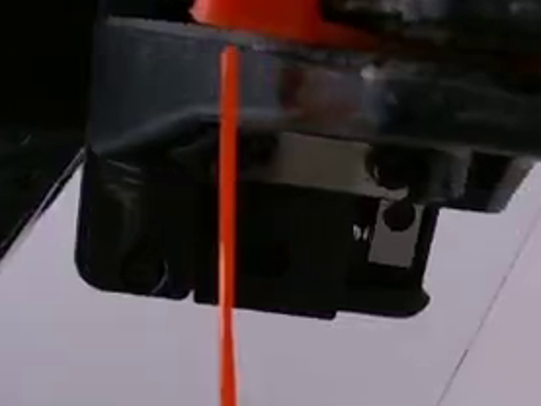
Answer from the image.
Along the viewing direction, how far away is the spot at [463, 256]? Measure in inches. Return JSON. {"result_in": 32.5}
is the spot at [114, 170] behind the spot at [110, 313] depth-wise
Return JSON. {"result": false}
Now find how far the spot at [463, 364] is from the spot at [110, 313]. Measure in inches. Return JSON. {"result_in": 14.9}
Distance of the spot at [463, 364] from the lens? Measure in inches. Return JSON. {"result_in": 32.4}
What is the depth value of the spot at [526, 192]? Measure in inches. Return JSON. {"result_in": 32.7}
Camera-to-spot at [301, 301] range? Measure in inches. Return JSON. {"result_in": 5.6}
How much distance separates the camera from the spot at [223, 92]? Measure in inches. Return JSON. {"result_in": 2.8}
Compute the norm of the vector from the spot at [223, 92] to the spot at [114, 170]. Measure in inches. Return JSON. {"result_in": 2.1}
